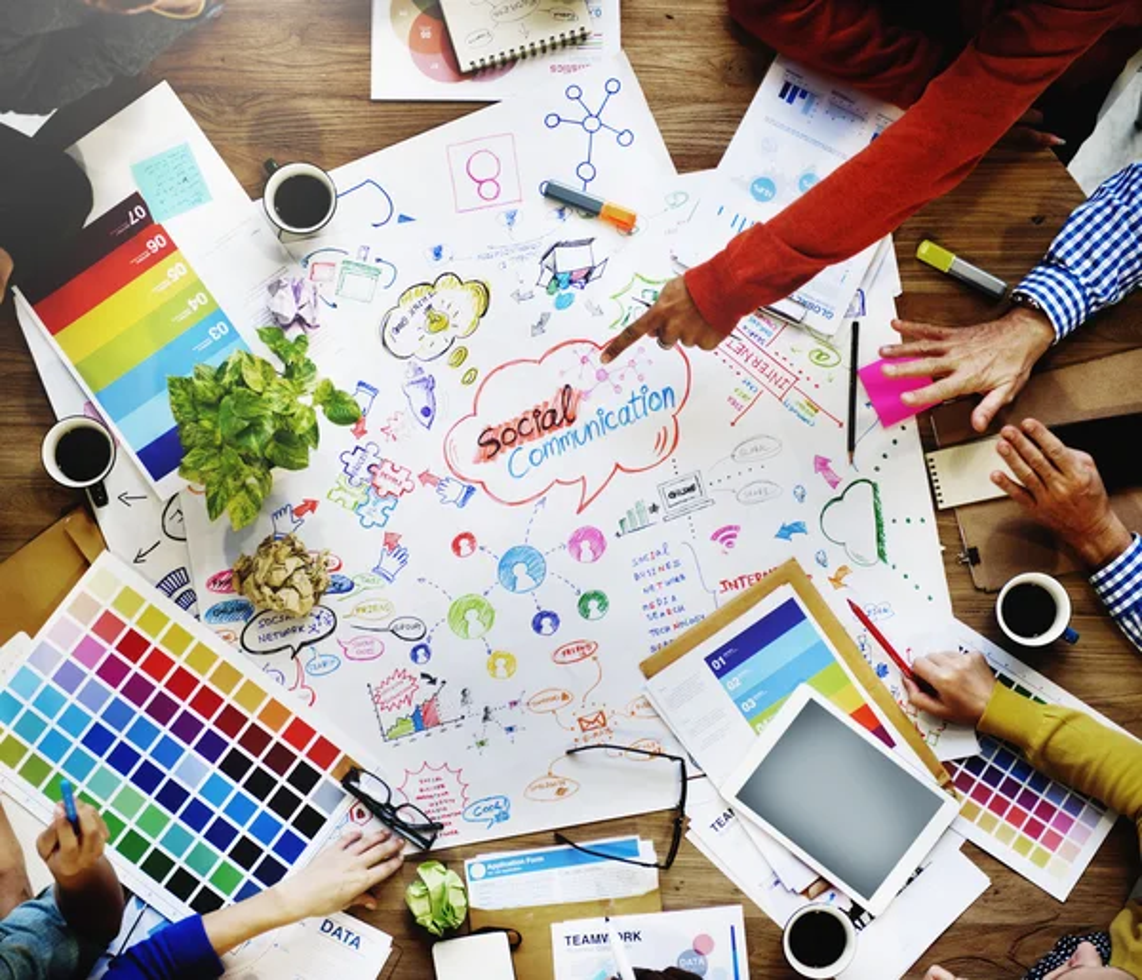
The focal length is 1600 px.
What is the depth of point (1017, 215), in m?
1.938
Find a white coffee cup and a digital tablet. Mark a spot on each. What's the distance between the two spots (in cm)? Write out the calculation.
White coffee cup: pixel (61, 470), depth: about 185.5 cm
Digital tablet: pixel (840, 800), depth: about 189.9 cm
Gap across the image: about 98.7 cm
Depth gap = 189.9 - 185.5 = 4.4 cm
Total distance = sqrt(gap across the image^2 + depth gap^2) = sqrt(98.7^2 + 4.4^2) = 98.8 cm
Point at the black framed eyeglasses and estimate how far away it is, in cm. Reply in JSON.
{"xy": [676, 811], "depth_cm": 189.5}
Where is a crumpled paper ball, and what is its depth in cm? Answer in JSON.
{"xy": [282, 577], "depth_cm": 186.4}
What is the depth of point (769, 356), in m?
1.938
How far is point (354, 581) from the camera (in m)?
1.897
